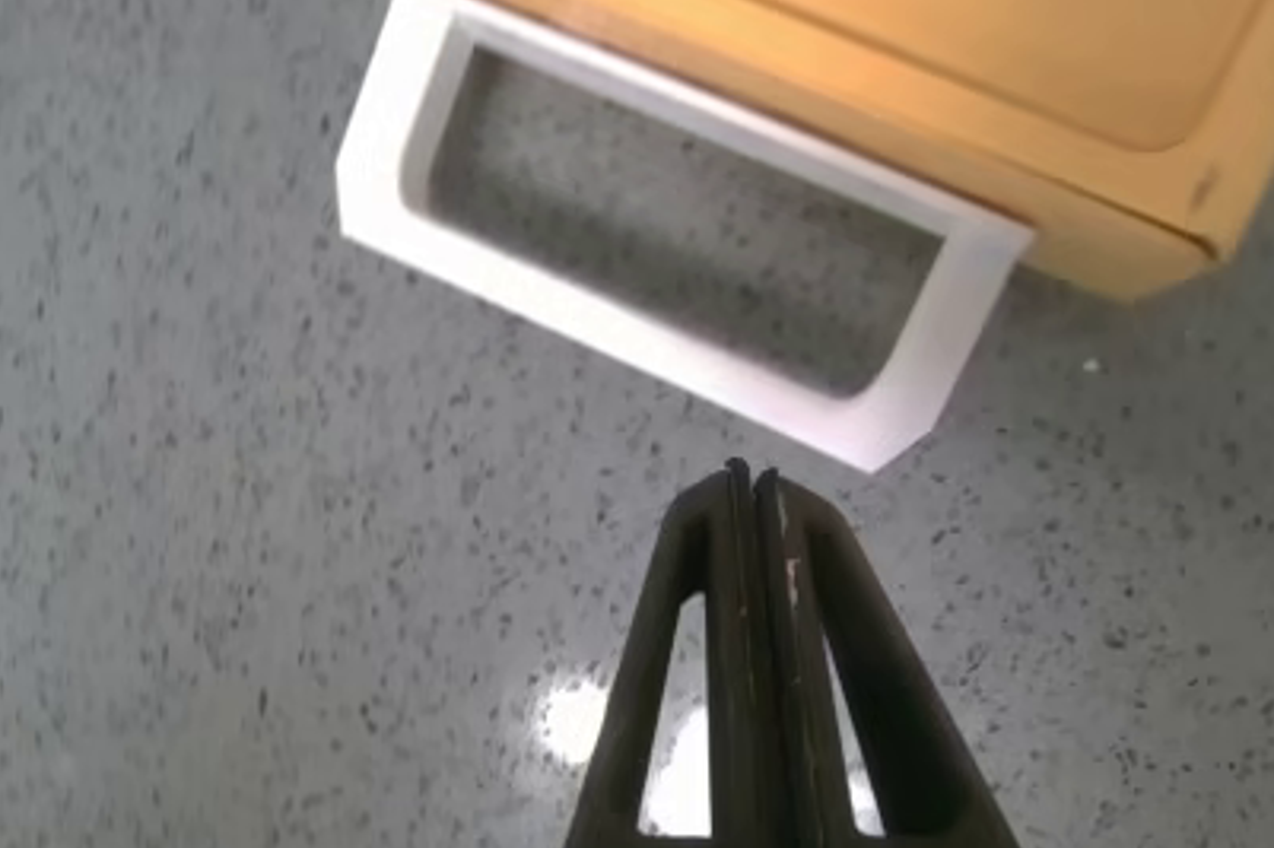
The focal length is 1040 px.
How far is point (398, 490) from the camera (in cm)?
28.6
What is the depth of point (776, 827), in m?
0.080
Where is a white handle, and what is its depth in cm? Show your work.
Location: (862, 430)
Endpoints: (359, 97), (966, 357)
Size in the image = sqrt((966 - 359)**2 + (357 - 97)**2) = 660 px
True size ~ 14.6 cm
Depth = focal length * true size / size in the image = 1040 * 14.6 / 660 = 23.0 cm
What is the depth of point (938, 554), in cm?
26.0
